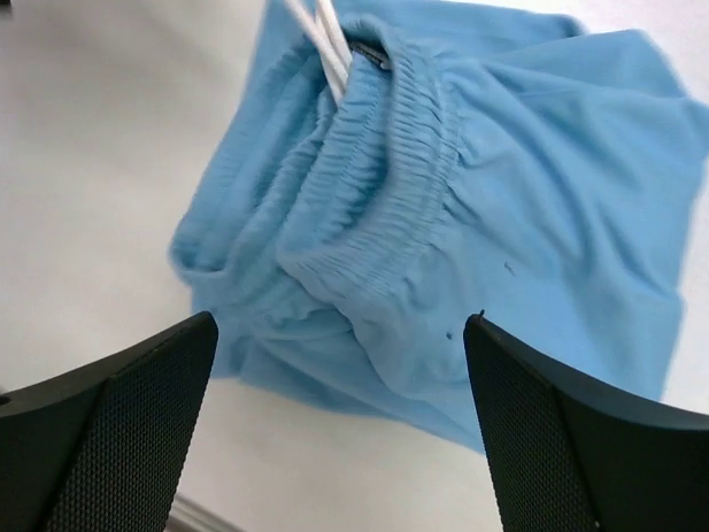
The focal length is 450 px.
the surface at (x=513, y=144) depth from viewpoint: 218 mm
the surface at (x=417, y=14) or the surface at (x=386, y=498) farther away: the surface at (x=386, y=498)
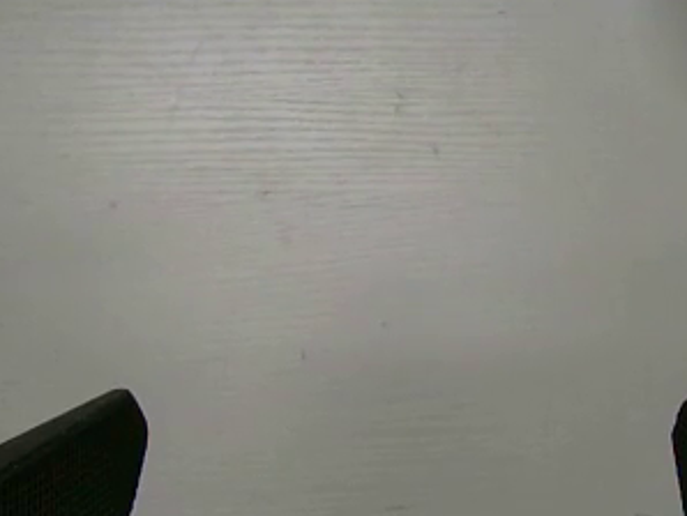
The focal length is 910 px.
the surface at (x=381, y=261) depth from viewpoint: 398 mm
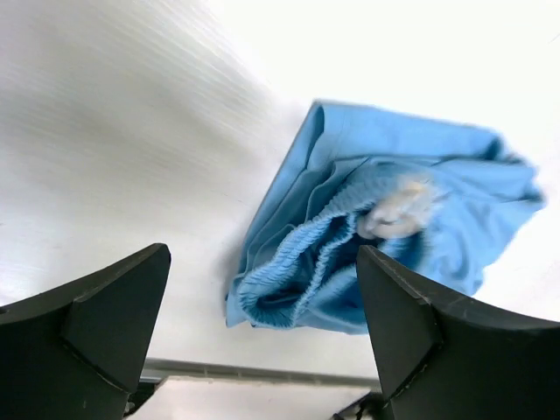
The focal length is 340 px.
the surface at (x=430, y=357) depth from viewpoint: 79 mm
